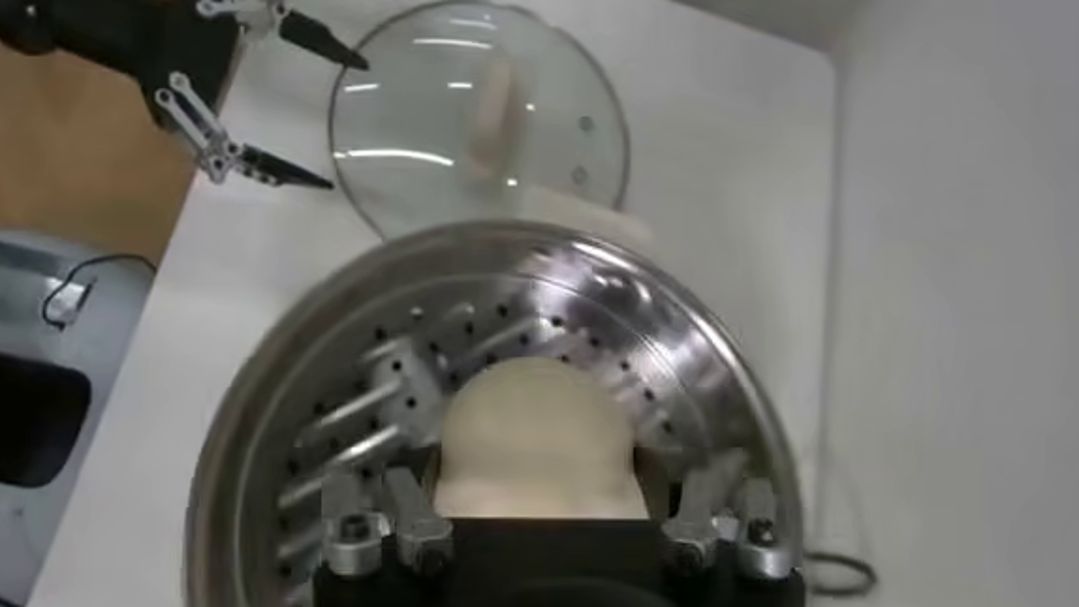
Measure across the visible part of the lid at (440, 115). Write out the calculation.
Real size ~ 27.7 cm
Edge pixels: (329, 130), (614, 93)
Apparent size = sqrt((614 - 329)**2 + (130 - 93)**2) = 287 px
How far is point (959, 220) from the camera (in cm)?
47.9
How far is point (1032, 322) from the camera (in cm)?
40.1
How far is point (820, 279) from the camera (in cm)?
60.5
